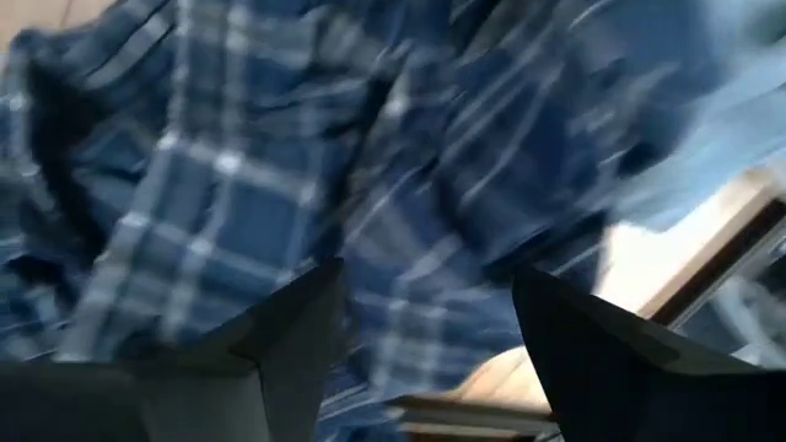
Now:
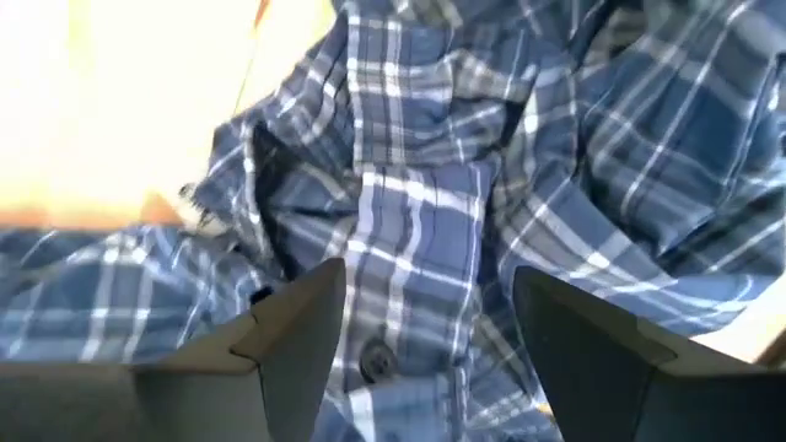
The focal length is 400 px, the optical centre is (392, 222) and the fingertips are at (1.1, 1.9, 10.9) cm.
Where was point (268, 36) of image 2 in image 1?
out of view
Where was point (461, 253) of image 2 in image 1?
[275, 241]
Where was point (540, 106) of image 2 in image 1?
[412, 87]
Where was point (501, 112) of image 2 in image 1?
[363, 88]
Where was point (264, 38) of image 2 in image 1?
out of view
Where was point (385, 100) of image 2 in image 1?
[222, 52]
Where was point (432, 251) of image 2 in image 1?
[238, 235]
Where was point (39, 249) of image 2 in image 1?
out of view
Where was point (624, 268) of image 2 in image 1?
[455, 272]
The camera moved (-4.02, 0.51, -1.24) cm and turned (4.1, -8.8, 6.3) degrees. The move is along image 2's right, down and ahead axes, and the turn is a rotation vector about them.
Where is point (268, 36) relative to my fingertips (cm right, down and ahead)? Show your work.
In image 1: out of view, so can't triangulate
Depth ≈ 19.3 cm
Right of the camera = (x − centre x) × depth ÷ focal length = (268 − 392) × 19.3 ÷ 400 = -6.0 cm
Down from the camera = (y − centre y) × depth ÷ focal length = (36 − 222) × 19.3 ÷ 400 = -9.0 cm
From the fingertips = (right, down, depth) − fingertips = (-6.0, -9.0, 19.3) − (1.1, 1.9, 10.9) = (-7.1, -10.9, 8.4) cm
If I closed now, would that point be between the fingertips? no
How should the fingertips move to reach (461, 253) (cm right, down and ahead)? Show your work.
In image 1: (275, 241)
Lens distortion: small
Corrected for the turn = (275, 241) rotated by (-4.1, 8.8, -6.3) degrees = (343, 278)
Parallax in x = 343 − 461 = -118 px
Pixels from centre = 343 − 392 = -49 px
Depth = (focal length × move right − pixels from centre × move ahead) ÷ parallax = (400 × (-4.02) − (-49) × (-1.24)) ÷ (-118) = (-1608 − 60.76) ÷ (-118) = -1668.76 ÷ (-118) = 14.1 cm
Right of the camera = (x − centre x) × depth ÷ focal length = (461 − 392) × 14.1 ÷ 400 = 2.4 cm
Down from the camera = (y − centre y) × depth ÷ focal length = (253 − 222) × 14.1 ÷ 400 = 1.1 cm
From the fingertips = (right, down, depth) − fingertips = (2.4, 1.1, 14.1) − (1.1, 1.9, 10.9) = (1.3, -0.8, 3.2) cm
If I closed now, would that point be between the fingertips? no
